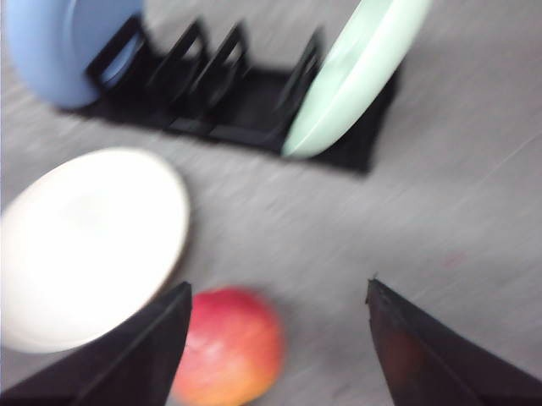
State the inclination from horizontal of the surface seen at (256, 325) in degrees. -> around 50°
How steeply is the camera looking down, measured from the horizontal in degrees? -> around 57°
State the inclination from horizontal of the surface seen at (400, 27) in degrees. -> around 74°
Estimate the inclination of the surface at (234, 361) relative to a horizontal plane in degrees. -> around 33°
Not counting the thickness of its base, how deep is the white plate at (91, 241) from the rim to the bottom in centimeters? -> around 2.1 centimeters
